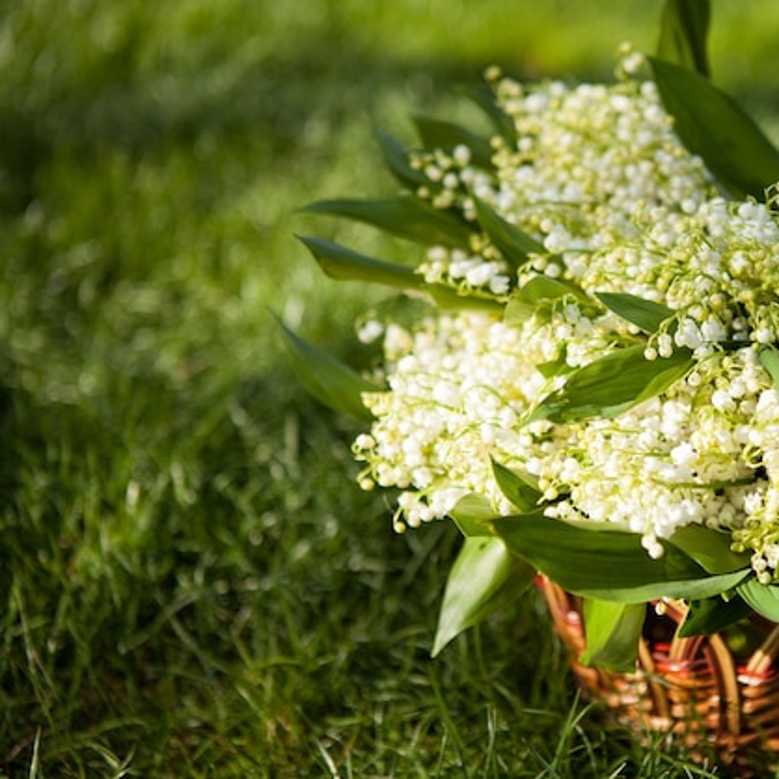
Operator: How far does the green leaf at 608,561 lie from the point of view of this shot?
A: 297 cm B: 161 cm C: 87 cm D: 47 cm
Robot: C
